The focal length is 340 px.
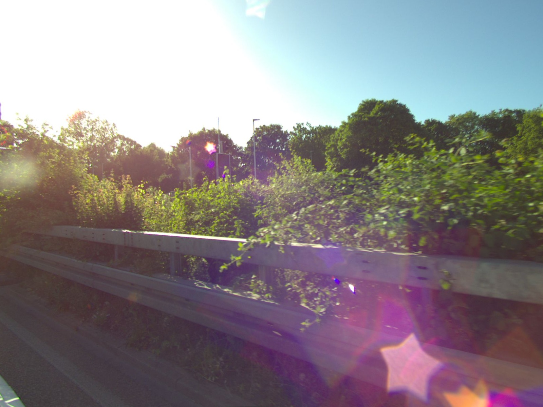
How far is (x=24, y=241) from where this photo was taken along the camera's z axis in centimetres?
603

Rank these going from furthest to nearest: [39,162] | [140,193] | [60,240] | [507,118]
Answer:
[507,118] > [140,193] > [39,162] > [60,240]

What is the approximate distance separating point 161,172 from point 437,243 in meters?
73.7

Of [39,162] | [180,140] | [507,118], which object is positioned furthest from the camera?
[507,118]

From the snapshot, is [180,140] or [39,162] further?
[180,140]

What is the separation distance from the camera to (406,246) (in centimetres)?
236

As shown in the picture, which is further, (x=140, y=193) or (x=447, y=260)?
(x=140, y=193)

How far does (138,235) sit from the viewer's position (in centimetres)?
512

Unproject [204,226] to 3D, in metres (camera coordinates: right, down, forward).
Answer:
(-1.00, 0.33, 5.00)

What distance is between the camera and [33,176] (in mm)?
6580

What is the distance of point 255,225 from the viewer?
4.40 metres

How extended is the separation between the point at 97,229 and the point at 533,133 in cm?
6815

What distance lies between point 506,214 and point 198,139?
2785 inches

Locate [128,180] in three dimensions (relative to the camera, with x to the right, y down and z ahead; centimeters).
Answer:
(-231, -35, 534)

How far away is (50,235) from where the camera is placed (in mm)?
5623

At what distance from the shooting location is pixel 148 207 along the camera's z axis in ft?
17.3

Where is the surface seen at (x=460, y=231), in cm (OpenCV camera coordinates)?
(110, 16, 204)

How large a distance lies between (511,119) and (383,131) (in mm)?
57059

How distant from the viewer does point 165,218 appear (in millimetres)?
5399

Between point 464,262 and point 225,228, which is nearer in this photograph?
point 464,262

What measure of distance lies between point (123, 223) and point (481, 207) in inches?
173

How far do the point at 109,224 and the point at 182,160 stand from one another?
6788cm

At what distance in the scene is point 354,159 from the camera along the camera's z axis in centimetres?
4228
